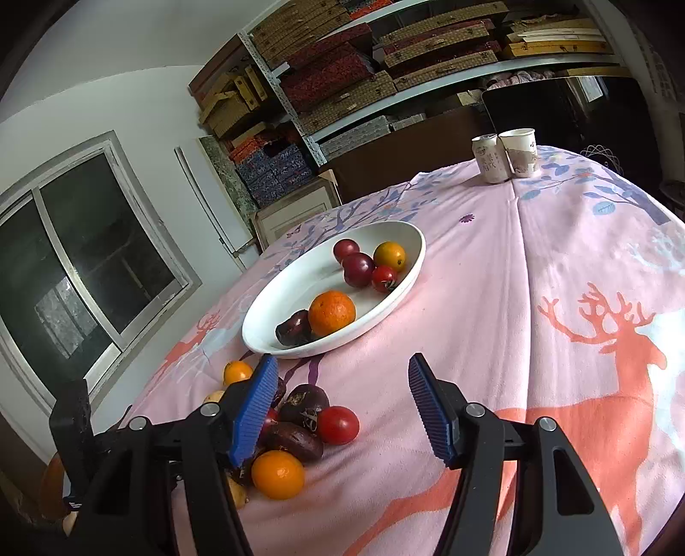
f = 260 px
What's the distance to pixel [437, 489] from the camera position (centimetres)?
Somewhere near 11 cm.
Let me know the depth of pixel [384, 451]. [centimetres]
About 14 cm from the camera.
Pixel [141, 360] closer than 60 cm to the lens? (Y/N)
N.
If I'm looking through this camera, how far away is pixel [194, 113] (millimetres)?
Close to 1330 mm.
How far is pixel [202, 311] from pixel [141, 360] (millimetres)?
Looks like 475 mm.
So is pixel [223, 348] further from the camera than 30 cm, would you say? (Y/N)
Y.
